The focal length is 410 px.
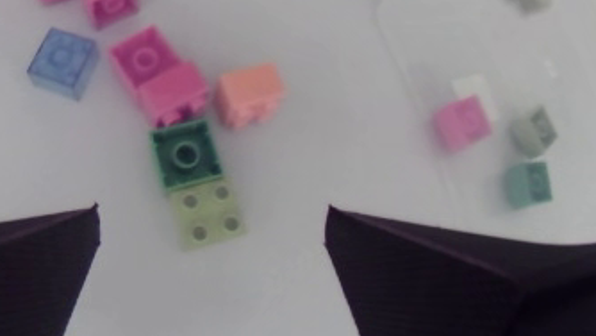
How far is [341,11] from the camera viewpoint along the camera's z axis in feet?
0.91

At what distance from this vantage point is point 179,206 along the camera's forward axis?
19.1cm

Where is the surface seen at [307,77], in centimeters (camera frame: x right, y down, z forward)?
(0.7, -5.7, 25.5)

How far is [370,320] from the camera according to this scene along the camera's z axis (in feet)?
0.29

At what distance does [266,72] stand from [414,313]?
0.16 metres

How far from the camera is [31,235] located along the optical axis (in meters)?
0.07

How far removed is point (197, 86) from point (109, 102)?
5.7cm

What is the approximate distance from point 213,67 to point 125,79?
5.8 centimetres

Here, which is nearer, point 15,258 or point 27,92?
point 15,258

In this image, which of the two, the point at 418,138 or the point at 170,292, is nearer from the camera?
the point at 170,292

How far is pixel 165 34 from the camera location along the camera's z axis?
0.756 ft

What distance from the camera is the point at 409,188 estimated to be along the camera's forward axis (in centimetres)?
25.9

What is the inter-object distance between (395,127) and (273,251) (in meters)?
0.12

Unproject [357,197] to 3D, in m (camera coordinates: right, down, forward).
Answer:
(0.037, 0.018, 0.245)

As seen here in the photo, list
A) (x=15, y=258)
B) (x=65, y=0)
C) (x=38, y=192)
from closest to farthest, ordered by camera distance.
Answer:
(x=15, y=258) < (x=38, y=192) < (x=65, y=0)

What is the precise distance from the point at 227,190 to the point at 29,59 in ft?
0.47

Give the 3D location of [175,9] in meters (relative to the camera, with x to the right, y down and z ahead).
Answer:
(-0.076, -0.101, 0.237)

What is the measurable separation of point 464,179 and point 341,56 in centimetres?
12.4

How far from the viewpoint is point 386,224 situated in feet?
0.28

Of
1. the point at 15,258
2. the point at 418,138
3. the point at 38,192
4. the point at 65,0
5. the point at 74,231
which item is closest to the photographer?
the point at 15,258

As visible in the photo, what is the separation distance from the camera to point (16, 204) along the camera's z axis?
180mm

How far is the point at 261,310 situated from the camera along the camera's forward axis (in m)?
0.21

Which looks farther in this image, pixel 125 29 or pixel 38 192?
pixel 125 29
